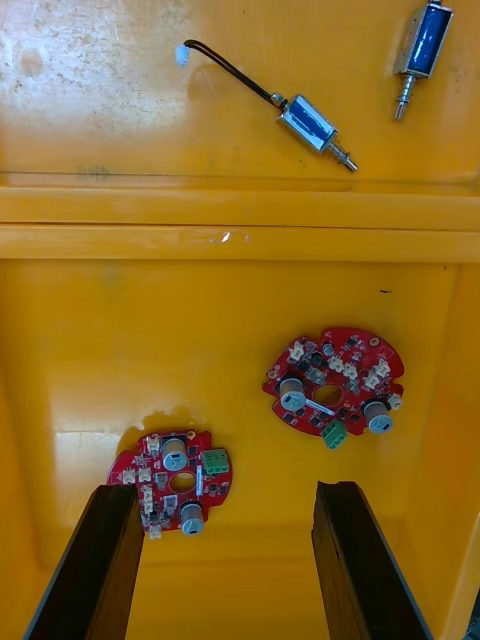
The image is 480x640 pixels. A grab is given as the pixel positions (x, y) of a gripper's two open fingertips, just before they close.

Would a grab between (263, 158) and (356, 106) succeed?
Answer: Yes

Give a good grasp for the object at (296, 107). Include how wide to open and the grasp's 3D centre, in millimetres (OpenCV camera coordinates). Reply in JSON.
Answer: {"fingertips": [[299, 167], [342, 110]], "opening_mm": 37, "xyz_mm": [51, -96, 220]}

